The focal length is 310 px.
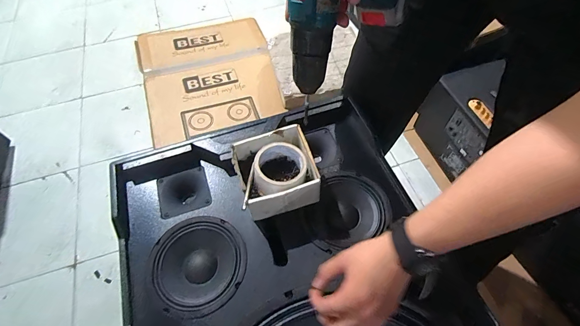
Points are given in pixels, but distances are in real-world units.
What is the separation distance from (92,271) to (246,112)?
2.636 feet

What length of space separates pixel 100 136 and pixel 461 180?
4.476 feet

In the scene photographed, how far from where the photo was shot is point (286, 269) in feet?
1.66

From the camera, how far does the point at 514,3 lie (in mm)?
417

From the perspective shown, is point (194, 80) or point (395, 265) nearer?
point (395, 265)

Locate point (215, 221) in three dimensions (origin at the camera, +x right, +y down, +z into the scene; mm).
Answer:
(-135, 106, 557)

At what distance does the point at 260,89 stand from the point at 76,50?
1038 millimetres

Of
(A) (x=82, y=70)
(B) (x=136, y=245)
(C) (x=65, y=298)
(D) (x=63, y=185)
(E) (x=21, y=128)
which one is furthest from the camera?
(A) (x=82, y=70)

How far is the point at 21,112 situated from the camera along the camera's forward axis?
1367 mm

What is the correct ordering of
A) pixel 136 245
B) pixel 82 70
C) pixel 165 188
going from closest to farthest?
pixel 136 245 → pixel 165 188 → pixel 82 70

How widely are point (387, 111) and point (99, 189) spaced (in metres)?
1.07

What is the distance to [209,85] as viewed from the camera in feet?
4.65

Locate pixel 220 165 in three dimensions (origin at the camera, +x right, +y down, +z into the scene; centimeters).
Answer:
(-13.8, 0.6, 61.2)

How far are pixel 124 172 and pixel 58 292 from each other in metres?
0.67

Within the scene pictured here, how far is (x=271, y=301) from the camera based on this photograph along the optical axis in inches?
18.69

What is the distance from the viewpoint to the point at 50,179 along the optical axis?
3.855 feet

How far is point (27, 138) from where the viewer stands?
1283 millimetres

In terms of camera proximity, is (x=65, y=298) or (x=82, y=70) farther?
(x=82, y=70)

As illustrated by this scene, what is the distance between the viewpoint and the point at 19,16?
5.780ft

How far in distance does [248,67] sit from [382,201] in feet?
3.64

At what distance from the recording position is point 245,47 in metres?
1.56

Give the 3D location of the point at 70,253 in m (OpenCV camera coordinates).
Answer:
(-0.724, 0.300, 1.019)

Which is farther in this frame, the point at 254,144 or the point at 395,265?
the point at 254,144
